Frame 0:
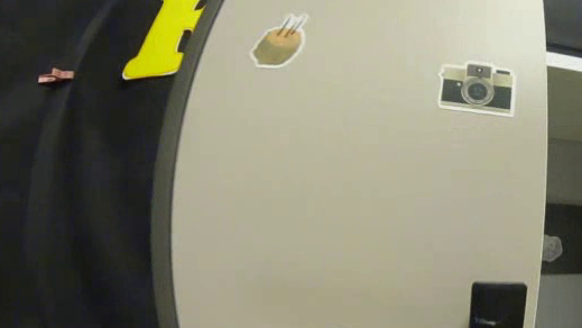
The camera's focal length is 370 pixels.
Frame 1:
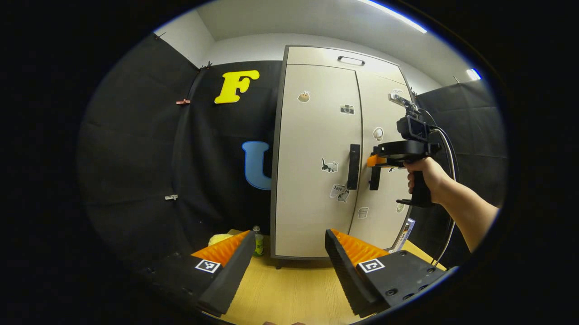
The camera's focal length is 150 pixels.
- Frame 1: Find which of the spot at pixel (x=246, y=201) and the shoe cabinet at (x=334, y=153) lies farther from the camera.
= spot at pixel (x=246, y=201)
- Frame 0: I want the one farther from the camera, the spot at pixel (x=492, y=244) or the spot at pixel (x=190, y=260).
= spot at pixel (x=190, y=260)
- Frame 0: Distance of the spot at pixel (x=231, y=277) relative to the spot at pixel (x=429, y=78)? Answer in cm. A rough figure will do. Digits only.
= 20
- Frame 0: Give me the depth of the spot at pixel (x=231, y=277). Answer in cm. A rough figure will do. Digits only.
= 23
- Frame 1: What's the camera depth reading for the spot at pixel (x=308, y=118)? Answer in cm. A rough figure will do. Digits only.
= 41
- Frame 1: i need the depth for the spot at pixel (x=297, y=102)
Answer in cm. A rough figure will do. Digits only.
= 41
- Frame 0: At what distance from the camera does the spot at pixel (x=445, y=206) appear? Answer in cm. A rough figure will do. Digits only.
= 19
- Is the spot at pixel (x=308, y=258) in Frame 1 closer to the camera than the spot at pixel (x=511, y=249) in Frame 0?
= Nope
